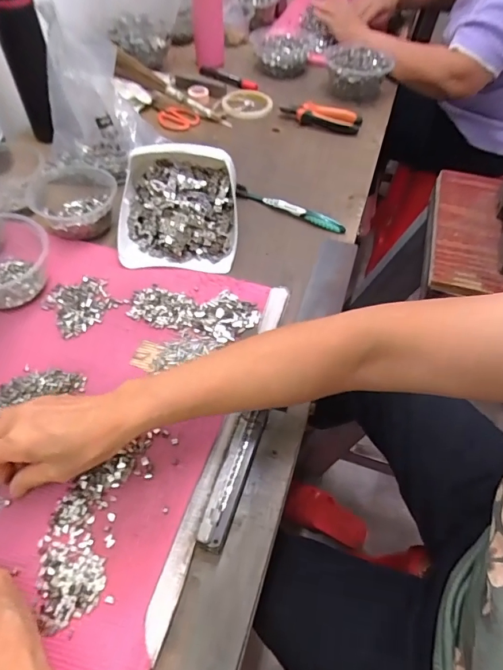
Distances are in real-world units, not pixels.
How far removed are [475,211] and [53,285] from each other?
2.172 ft

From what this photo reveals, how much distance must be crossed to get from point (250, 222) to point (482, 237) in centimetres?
36.7

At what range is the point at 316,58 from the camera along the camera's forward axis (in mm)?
969

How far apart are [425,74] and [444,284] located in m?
0.539

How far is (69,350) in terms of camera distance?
478mm

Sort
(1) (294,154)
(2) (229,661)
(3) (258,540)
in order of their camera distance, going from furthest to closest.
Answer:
(1) (294,154), (3) (258,540), (2) (229,661)

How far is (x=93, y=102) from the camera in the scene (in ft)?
1.900

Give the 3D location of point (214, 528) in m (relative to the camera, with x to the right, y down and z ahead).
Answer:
(-0.030, 0.157, 0.354)

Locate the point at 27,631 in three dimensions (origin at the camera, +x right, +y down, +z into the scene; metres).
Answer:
(-0.149, 0.198, 0.291)

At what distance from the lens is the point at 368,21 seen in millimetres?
1054

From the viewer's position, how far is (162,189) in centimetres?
56.9

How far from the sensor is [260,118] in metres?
0.813

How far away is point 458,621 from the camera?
16.00 inches

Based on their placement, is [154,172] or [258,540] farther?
[154,172]

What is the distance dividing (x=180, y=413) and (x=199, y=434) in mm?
70

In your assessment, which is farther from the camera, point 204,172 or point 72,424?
point 204,172

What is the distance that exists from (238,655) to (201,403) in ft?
0.633

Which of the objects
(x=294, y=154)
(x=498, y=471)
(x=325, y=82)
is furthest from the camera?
(x=325, y=82)

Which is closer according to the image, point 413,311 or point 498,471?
point 413,311

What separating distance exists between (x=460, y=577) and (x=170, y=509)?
0.293m

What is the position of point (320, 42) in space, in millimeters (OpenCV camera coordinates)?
(158, -675, 1004)

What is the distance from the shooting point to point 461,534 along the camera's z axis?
1.712 feet

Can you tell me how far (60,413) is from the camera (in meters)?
0.346
